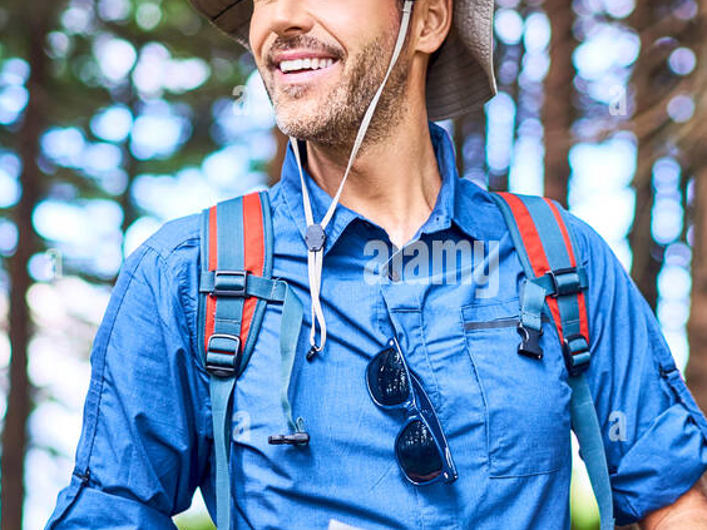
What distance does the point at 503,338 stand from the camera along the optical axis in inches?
113

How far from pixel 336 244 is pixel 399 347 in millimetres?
307

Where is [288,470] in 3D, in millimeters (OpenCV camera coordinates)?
(-126, 405, 2686)

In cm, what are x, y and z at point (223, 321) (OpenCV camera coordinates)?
(-26, 11, 273)

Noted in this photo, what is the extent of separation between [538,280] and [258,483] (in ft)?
2.44

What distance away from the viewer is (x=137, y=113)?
80.0ft

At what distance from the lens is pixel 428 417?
8.95 feet

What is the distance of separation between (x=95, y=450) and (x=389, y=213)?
0.89m

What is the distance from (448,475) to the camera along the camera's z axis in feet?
8.80

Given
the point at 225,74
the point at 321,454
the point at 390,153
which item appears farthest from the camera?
the point at 225,74

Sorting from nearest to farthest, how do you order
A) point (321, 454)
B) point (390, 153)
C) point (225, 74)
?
point (321, 454)
point (390, 153)
point (225, 74)

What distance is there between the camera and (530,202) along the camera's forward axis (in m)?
3.10

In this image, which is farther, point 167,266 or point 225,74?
point 225,74

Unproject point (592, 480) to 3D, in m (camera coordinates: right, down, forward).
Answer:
(0.53, 0.47, 2.97)

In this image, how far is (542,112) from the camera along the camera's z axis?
1516cm

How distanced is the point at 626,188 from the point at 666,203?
1316cm

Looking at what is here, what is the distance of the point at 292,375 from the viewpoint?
2749 mm

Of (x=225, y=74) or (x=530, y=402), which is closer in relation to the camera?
(x=530, y=402)

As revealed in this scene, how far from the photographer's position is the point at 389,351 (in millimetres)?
2802

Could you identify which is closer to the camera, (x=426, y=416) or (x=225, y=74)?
(x=426, y=416)

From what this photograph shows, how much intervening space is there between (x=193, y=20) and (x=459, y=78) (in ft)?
58.7

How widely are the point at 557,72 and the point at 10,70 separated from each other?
11.7m

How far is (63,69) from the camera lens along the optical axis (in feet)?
77.0
